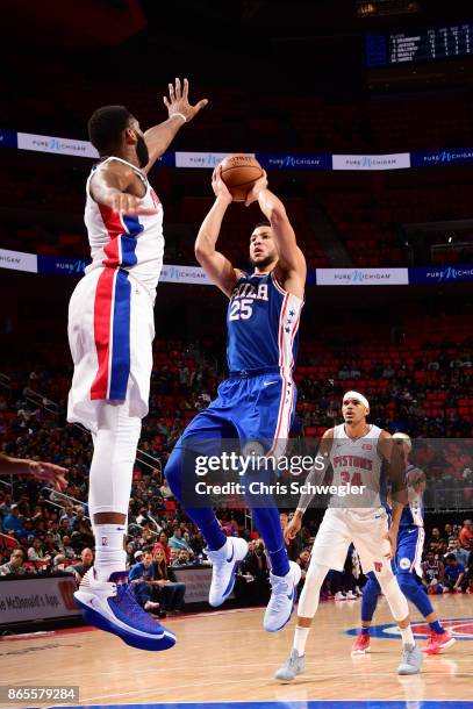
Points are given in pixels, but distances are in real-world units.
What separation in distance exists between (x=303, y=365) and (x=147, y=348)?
2350 centimetres

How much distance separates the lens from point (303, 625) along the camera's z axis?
816 centimetres

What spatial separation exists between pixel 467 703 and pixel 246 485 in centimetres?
298

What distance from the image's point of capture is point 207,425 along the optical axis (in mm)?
4953

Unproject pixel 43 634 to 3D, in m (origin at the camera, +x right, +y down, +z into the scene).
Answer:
(-2.60, 3.77, 12.51)

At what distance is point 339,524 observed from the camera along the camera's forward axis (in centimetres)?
851

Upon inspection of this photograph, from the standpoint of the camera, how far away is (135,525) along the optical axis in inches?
635

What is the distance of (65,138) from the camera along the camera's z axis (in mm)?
23857

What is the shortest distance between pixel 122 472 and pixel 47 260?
20214 mm

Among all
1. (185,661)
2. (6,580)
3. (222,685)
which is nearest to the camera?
(222,685)

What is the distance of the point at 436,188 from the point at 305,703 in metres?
24.7

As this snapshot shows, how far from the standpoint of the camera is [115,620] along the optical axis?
10.8 ft

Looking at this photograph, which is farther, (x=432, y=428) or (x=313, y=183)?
(x=313, y=183)

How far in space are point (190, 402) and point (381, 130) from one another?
39.9 feet

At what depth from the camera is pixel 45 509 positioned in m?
15.6

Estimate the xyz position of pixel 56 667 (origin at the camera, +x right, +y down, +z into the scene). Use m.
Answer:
(-1.72, 2.99, 8.87)

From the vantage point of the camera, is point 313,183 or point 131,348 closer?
point 131,348

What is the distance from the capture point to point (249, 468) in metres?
4.63

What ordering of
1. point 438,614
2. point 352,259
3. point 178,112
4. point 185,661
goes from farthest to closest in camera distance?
point 352,259, point 438,614, point 185,661, point 178,112

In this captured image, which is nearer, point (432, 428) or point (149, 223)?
point (149, 223)

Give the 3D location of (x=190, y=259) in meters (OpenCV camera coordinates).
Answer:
(-1.29, -2.62, 25.72)

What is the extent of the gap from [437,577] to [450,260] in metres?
11.3

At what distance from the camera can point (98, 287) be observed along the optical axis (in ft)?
11.4
